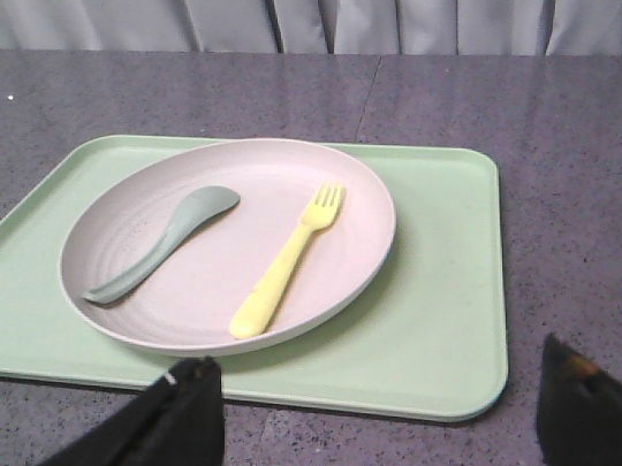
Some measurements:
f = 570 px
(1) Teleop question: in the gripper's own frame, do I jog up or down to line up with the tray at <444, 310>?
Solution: down
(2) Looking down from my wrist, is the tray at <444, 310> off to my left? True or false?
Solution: false
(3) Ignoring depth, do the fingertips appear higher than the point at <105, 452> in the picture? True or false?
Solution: true
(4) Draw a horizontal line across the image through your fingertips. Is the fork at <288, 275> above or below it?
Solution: above
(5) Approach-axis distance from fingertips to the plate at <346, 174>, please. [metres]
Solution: 0.337 m
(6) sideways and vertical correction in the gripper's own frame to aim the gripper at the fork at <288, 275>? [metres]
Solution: 0.056 m to the left; 0.084 m down
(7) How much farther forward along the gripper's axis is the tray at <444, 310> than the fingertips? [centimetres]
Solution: 22.1 cm
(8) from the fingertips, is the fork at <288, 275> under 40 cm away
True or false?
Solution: true
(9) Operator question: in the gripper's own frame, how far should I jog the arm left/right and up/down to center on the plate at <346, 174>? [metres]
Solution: 0.020 m to the left; 0.037 m down
